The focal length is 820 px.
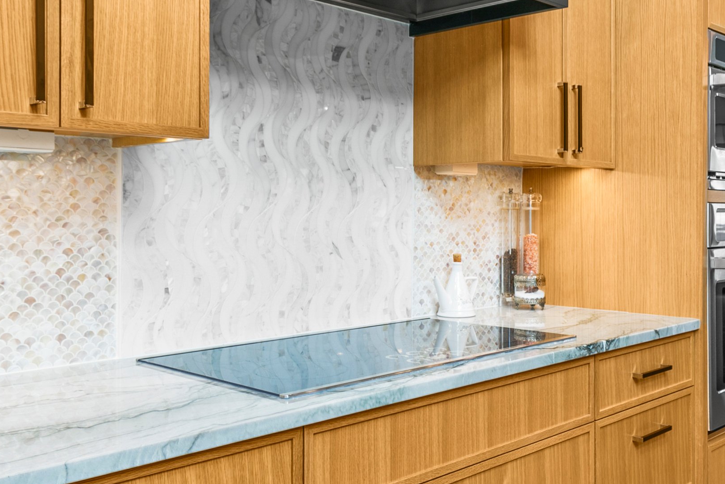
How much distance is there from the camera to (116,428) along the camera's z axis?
3.99 ft

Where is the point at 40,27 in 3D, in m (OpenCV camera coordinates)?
(-0.50, -0.33, 1.34)

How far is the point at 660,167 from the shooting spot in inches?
97.8

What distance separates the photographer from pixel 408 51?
244 cm

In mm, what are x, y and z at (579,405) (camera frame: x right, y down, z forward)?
(526, 395, 1939)

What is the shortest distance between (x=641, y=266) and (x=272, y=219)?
1195 millimetres

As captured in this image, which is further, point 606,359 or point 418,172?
point 418,172

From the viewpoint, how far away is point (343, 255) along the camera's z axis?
226 centimetres

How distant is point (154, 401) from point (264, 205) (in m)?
0.78

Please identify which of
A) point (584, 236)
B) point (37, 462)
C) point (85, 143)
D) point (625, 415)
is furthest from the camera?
point (584, 236)

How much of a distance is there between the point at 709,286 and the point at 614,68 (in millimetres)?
754

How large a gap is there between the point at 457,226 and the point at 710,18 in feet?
3.23

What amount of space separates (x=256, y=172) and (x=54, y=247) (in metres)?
0.54

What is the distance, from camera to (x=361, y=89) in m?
2.31

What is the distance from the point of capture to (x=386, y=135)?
7.80 ft

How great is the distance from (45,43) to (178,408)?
0.61 metres

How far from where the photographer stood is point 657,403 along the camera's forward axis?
2.22m

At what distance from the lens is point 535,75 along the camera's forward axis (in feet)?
7.61

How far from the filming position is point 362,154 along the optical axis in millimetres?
2308

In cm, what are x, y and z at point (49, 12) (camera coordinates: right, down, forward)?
(-49, -36, 136)

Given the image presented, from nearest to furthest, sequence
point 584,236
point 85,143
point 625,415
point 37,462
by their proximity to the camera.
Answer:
1. point 37,462
2. point 85,143
3. point 625,415
4. point 584,236

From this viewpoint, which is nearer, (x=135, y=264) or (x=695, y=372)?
(x=135, y=264)

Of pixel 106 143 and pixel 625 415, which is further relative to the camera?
pixel 625 415
